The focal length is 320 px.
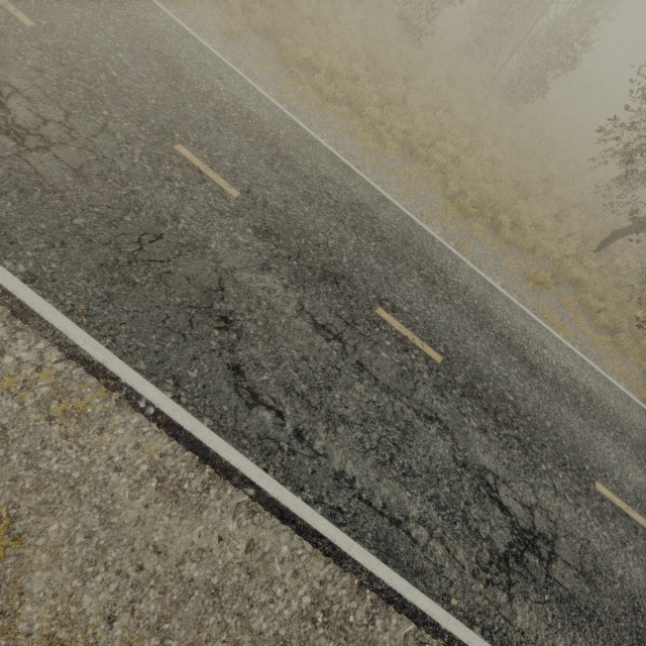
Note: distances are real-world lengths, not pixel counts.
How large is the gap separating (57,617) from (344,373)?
4.23m

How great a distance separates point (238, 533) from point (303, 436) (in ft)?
4.62

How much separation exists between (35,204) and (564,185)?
18.6 meters

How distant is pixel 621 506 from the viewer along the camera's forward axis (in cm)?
658

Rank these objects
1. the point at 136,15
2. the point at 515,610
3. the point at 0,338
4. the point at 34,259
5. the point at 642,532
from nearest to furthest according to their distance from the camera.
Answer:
the point at 0,338, the point at 34,259, the point at 515,610, the point at 642,532, the point at 136,15

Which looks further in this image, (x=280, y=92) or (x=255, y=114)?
(x=280, y=92)

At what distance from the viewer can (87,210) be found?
4.92 metres

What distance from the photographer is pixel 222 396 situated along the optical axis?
14.8 feet

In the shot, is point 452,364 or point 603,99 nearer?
point 452,364

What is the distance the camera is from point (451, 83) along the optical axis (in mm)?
15195

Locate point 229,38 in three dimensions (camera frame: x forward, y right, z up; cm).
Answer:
(929, -269, 817)

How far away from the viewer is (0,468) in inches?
136

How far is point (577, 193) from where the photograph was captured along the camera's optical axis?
47.1 feet

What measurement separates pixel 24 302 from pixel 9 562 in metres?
2.88

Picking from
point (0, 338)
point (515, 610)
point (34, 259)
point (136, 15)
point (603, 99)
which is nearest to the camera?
point (0, 338)

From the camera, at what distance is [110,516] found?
3637 mm

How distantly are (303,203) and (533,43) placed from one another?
18086 mm

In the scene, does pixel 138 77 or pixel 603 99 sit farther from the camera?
pixel 603 99

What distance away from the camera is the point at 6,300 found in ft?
13.4

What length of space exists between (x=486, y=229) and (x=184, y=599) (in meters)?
11.2

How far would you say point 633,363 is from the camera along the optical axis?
10125mm

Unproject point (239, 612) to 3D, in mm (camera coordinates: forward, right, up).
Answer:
(3705, -955, -3317)

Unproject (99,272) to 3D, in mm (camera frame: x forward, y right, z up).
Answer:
(4602, -3185, 726)
